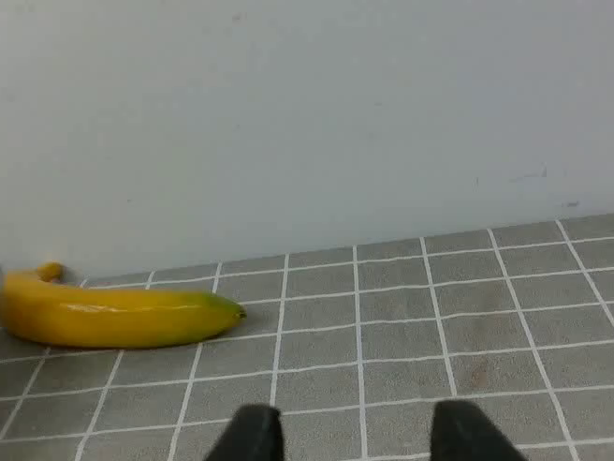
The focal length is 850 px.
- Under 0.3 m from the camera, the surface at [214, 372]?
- No.
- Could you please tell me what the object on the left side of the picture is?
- It is a banana.
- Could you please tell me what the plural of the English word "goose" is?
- Geese
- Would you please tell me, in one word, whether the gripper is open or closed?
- Open
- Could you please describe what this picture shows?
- A yellow banana with a greenish tip lies on a grey surface marked with a white grid, in front of a plain pale wall, with two dark, blurry gripper fingertips at the bottom edge.
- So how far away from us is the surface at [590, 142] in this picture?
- ~0.569 m.
